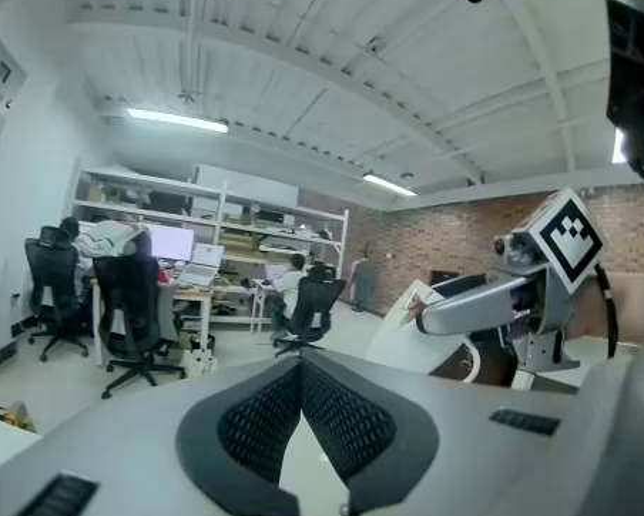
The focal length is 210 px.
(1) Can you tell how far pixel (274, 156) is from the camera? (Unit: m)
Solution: 3.174 m.
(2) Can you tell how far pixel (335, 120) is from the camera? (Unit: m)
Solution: 2.336 m.
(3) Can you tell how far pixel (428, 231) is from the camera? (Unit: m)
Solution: 3.851 m.
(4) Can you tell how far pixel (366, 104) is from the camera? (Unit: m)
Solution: 1.785 m.
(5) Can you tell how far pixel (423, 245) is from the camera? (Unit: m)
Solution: 3.900 m.
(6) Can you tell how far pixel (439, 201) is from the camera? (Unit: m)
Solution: 3.603 m.
